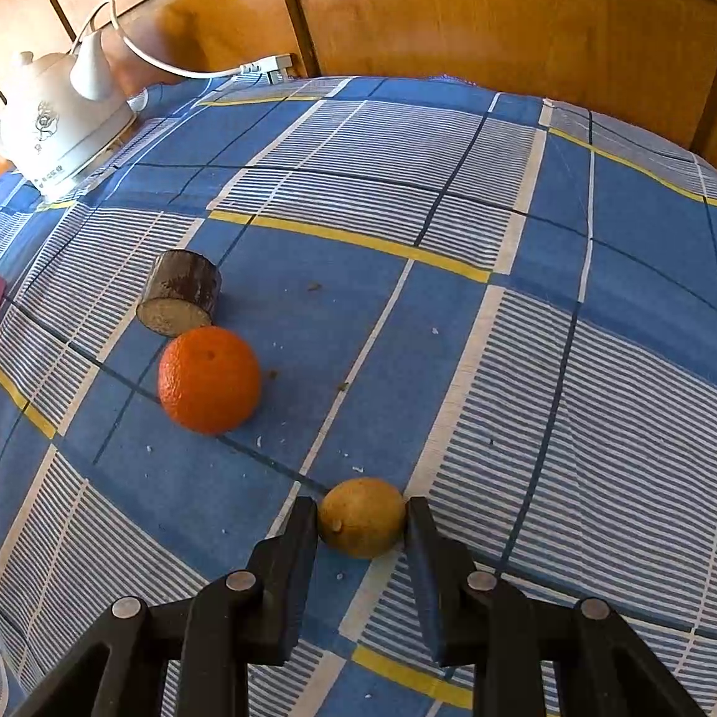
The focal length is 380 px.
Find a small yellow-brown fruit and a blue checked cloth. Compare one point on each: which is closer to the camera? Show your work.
Small yellow-brown fruit: pixel (362, 517), depth ≈ 10.9 cm
Blue checked cloth: pixel (515, 309), depth ≈ 14.5 cm
Compare the depths: 10.9 < 14.5
Closer: small yellow-brown fruit
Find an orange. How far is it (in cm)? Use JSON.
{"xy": [210, 371], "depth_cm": 12.1}
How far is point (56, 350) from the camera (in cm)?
17.8
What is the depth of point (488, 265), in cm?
15.5
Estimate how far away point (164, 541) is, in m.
0.131
